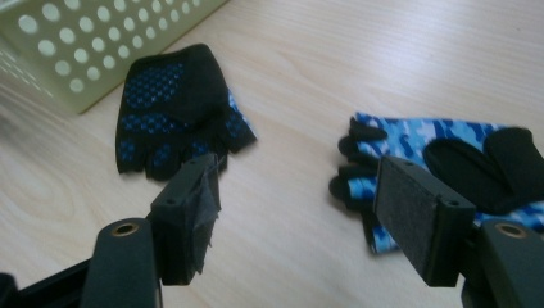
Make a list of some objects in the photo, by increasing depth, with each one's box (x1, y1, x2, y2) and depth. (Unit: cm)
blue camouflage glove: [330, 113, 544, 253], 16.6 cm
beige plastic basket: [0, 0, 226, 113], 18.8 cm
blue camouflage glove: [115, 44, 257, 181], 19.6 cm

